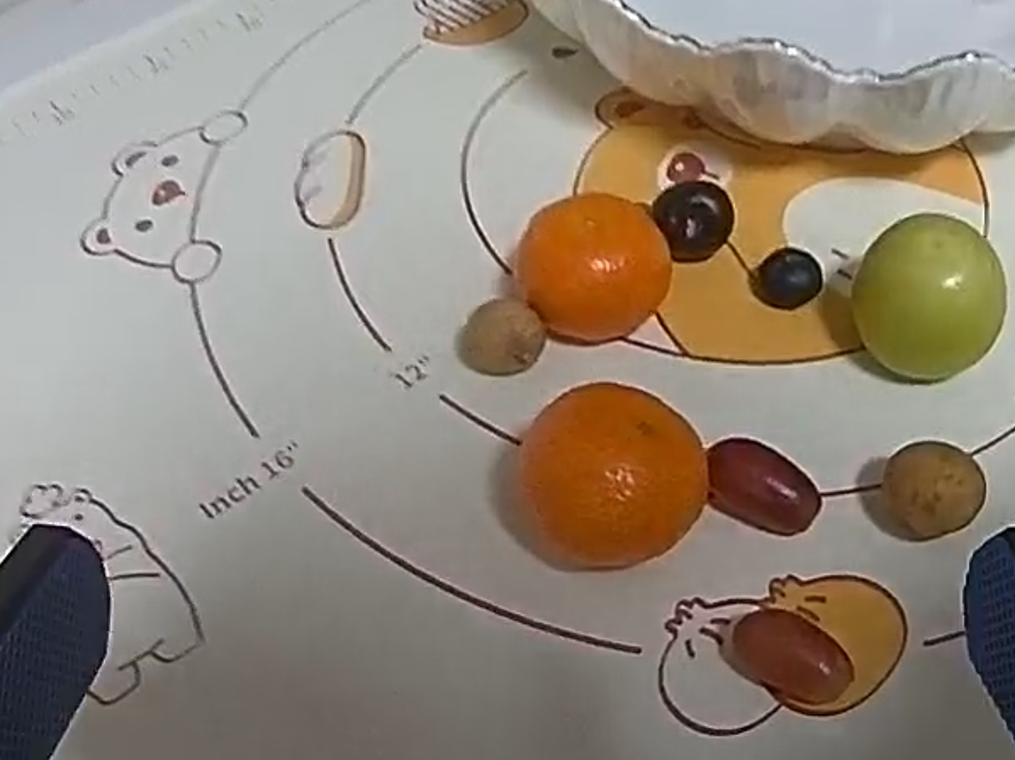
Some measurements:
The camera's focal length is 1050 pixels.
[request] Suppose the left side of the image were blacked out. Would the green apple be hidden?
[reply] No.
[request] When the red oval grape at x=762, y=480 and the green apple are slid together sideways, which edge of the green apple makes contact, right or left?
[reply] Left.
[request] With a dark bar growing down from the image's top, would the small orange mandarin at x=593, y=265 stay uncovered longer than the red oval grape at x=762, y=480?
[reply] No.
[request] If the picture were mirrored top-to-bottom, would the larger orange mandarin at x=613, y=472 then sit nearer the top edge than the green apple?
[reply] Yes.
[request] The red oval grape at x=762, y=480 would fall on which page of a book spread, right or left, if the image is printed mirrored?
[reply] Left.
